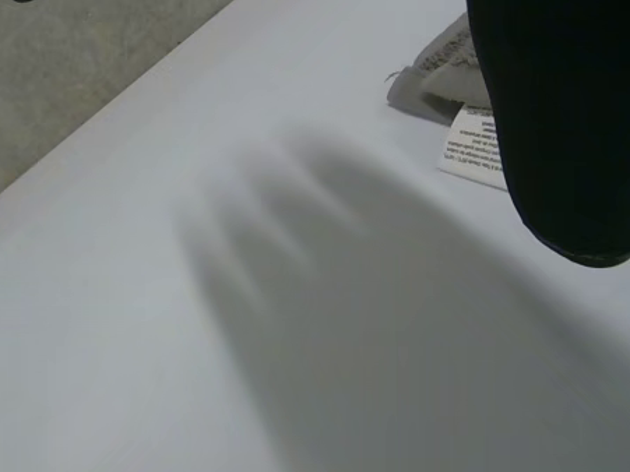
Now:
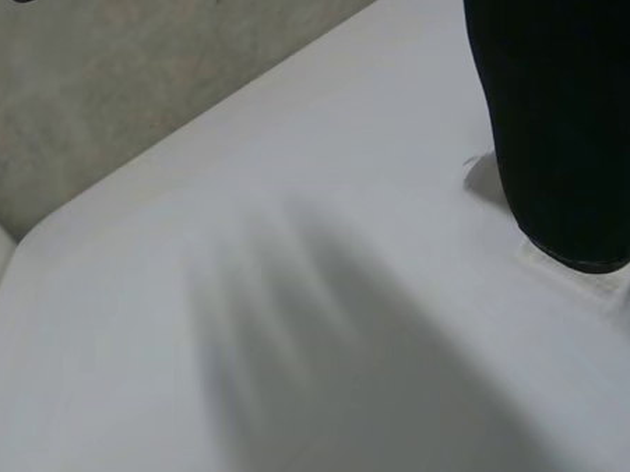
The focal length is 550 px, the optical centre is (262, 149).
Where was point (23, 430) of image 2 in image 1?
out of view
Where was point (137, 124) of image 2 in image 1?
[67, 100]
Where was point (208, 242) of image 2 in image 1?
[139, 203]
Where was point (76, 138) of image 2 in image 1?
[3, 122]
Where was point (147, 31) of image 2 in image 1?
out of view
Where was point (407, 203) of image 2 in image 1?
[331, 129]
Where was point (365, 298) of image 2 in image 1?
[290, 229]
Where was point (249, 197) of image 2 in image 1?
[178, 152]
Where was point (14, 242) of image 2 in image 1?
out of view
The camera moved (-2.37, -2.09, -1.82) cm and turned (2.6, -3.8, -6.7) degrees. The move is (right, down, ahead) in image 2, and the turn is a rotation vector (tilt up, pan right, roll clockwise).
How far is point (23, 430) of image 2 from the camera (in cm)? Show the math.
Same point in image 1: out of view, so can't triangulate
Depth ≈ 31.5 cm
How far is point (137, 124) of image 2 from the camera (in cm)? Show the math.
Same point in image 1: (67, 100)
Lens distortion: small
Corrected for the turn = (67, 100) rotated by (-2.6, 3.8, 6.7) degrees = (113, 106)
Shift in x = 113 − 137 = -24 px
Pixels from centre = 113 − 262 = -149 px
Depth = (focal length × move right − pixels from centre × move ahead) / shift = (550 × (-2.37) − (-149) × (-1.82)) / (-24) = (-1303.5 − 271.18) / (-24) = -1574.68 / (-24) = 65.6 cm
